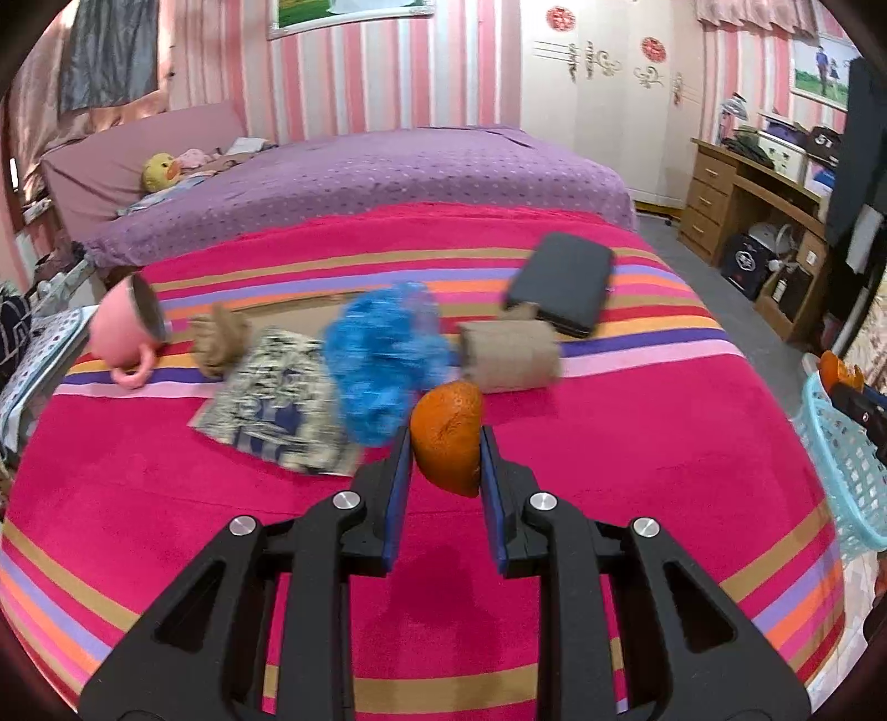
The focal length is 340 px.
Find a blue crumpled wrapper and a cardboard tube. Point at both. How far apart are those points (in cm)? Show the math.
Blue crumpled wrapper: at (382, 360), depth ~ 18.1 cm
Cardboard tube: at (509, 355), depth ~ 18.9 cm
Gap across the image ~ 6.9 cm
Depth gap = 18.9 - 18.1 = 0.8 cm
Total distance = sqrt(gap across the image**2 + depth gap**2) = sqrt(6.9**2 + 0.8**2) = 6.9 cm
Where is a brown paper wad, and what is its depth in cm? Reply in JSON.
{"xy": [219, 338], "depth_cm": 19.7}
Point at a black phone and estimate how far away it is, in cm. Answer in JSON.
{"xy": [562, 283], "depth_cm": 27.7}
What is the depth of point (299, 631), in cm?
3.8
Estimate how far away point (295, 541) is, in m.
0.07
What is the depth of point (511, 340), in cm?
19.3
